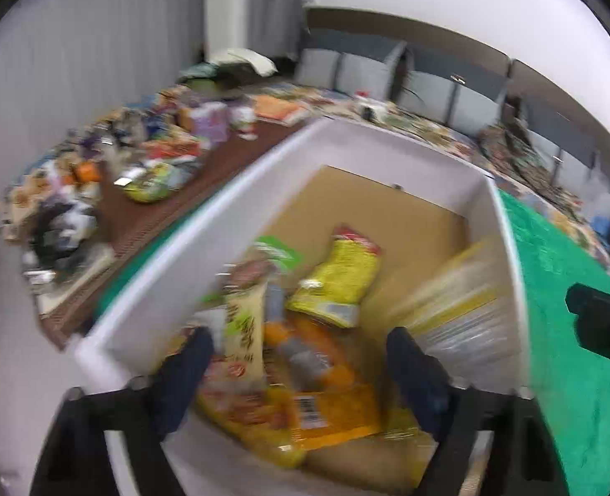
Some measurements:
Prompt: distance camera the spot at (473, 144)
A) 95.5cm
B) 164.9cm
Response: A

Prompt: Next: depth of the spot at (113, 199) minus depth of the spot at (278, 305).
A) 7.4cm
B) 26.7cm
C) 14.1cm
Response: B

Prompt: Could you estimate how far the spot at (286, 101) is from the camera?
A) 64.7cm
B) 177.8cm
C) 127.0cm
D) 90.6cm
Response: D

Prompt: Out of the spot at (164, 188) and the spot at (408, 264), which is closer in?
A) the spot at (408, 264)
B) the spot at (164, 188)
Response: A

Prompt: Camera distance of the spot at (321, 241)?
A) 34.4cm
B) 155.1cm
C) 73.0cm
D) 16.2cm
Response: A

